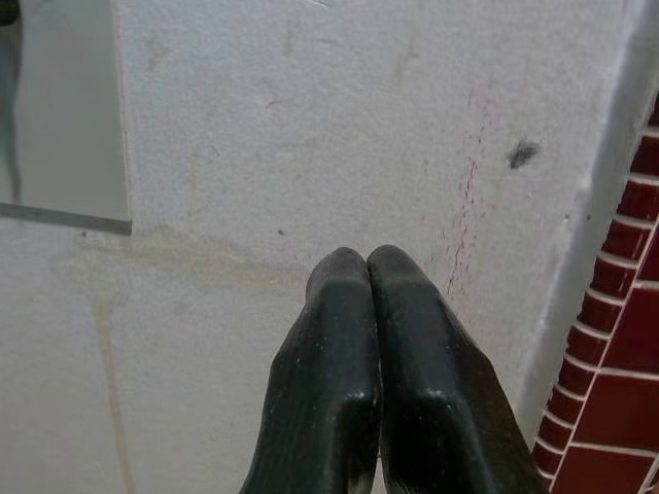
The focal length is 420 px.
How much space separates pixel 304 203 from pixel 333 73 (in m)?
0.08

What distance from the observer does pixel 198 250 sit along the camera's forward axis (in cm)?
28.4

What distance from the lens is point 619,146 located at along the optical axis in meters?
0.22

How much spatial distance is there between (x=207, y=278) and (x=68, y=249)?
4.15 inches

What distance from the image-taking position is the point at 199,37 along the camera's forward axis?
234 mm

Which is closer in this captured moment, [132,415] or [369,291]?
[369,291]

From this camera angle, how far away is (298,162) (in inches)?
9.91

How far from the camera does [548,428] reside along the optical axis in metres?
0.27

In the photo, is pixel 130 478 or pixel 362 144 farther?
pixel 130 478

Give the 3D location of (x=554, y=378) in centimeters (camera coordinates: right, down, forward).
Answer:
(14.5, 8.7, 26.8)

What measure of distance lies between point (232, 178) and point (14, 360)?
0.26 metres

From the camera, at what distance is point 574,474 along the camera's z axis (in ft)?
0.88

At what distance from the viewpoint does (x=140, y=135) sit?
0.849 ft

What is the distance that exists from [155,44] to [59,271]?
0.598ft

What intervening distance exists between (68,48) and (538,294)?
0.32 meters

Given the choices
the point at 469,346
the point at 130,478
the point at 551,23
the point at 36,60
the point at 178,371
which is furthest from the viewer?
the point at 130,478

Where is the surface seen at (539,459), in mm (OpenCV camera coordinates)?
(136, 141, 272)

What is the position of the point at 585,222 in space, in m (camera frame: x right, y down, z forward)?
(0.147, -0.012, 0.240)

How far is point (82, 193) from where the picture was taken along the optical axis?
0.28 metres

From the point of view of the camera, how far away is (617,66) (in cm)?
21.0

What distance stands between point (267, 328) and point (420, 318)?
24.6cm

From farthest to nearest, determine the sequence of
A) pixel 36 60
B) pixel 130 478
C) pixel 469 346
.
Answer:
pixel 130 478 > pixel 36 60 > pixel 469 346

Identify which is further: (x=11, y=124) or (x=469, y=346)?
(x=11, y=124)
